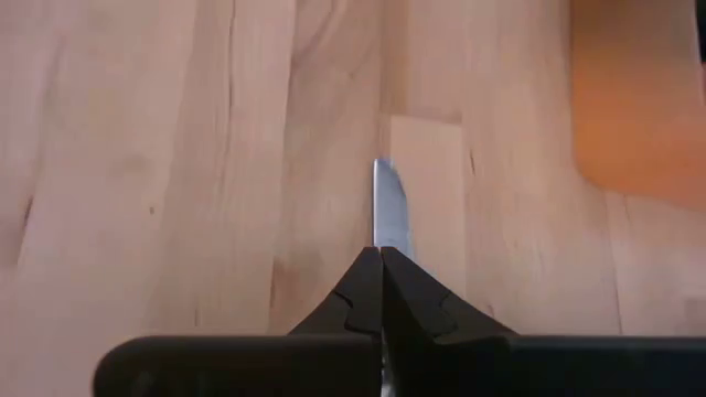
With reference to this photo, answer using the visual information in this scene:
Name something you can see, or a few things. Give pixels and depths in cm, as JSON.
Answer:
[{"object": "silvery knife", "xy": [388, 210], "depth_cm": 17.0}]

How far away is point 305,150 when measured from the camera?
0.167 m

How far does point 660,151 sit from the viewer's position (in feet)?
0.733

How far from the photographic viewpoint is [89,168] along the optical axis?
14.3 centimetres

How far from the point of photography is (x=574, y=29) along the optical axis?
0.761ft

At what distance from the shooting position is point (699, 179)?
22.5 centimetres

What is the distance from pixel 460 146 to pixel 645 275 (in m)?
0.130

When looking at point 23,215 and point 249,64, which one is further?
point 249,64

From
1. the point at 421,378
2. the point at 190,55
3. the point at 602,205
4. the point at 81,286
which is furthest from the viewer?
the point at 602,205

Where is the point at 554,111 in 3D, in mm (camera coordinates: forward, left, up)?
(211, -121, 52)

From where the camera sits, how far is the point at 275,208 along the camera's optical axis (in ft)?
0.517

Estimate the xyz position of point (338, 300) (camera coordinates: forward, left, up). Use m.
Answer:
(0.069, 0.002, -0.020)

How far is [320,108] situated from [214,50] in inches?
2.23

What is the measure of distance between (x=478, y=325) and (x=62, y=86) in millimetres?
180

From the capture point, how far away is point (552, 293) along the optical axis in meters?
0.182

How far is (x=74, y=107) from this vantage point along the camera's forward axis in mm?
147

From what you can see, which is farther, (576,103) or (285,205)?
(576,103)

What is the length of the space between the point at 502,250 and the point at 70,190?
0.195 metres
